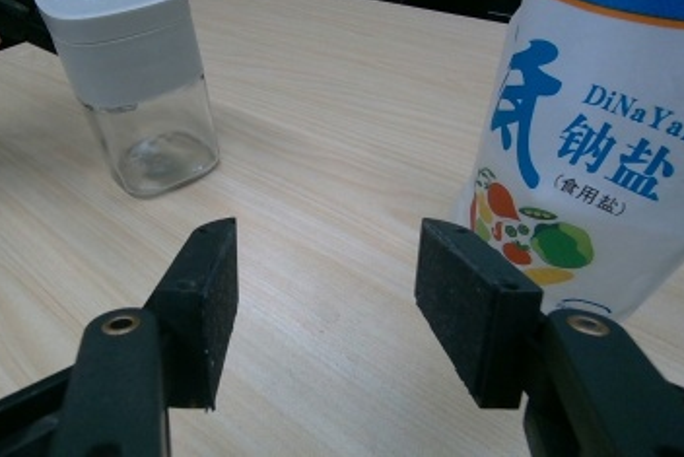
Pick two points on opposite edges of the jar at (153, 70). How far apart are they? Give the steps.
Physical span: about 7.6 cm
Edge pixels: (81, 100), (199, 51)
Apparent span = sqrt((199 - 81)^2 + (100 - 51)^2) = 128 px
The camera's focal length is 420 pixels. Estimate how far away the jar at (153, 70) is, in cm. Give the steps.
Distance from the camera = focal length * physical span / apparent span = 420 * 7.6 / 128 = 24.9 cm
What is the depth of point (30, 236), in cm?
25.8
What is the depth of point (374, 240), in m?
0.243
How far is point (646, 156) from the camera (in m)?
0.114
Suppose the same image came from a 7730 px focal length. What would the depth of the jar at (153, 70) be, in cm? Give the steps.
Distance from the camera = focal length * physical span / apparent span = 7730 * 7.6 / 128 = 459.0 cm
